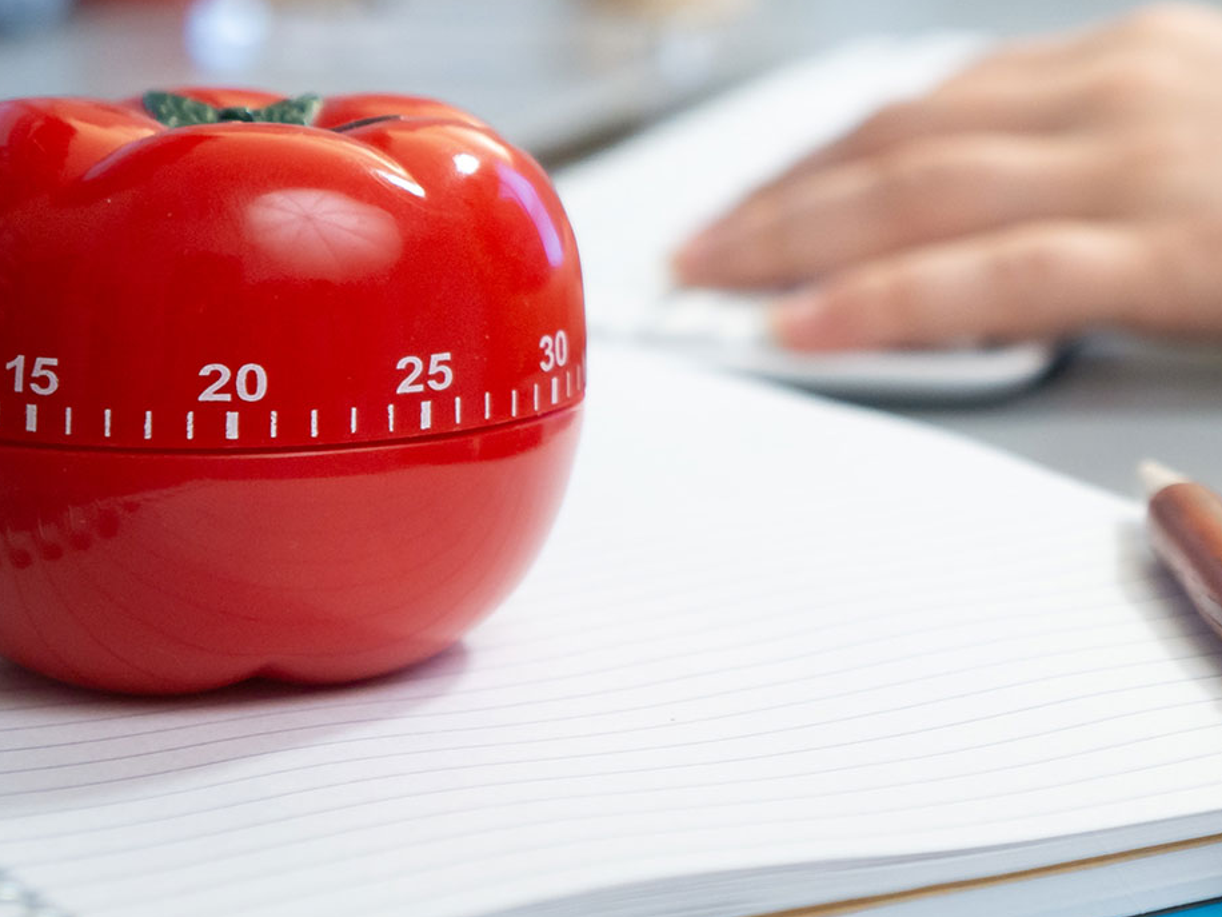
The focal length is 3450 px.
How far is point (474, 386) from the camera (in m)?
0.41
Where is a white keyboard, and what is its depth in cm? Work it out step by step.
Pixel: (714, 178)
Edges: (560, 174), (1051, 347)
Apparent size = √((1051 - 560)² + (347 - 174)²) = 521 px
True size ≈ 9.6 cm
Depth = focal length · true size / apparent size = 3450 · 9.6 / 521 = 63.6 cm
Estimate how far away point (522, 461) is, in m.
0.41
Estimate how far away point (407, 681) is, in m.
0.41
